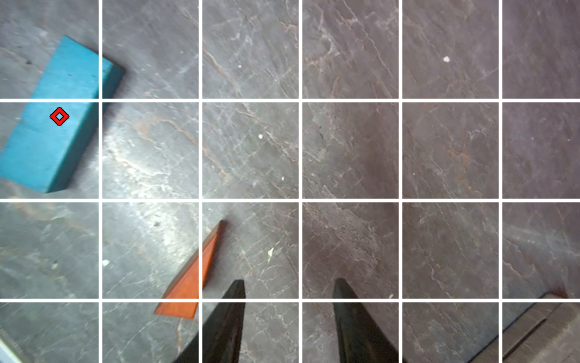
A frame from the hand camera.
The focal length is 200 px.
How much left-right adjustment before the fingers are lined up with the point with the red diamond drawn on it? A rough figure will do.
I'd say 144 mm left.

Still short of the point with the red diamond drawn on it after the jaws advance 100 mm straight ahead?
No.

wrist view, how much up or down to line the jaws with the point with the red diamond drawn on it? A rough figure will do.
I'd say 63 mm up.

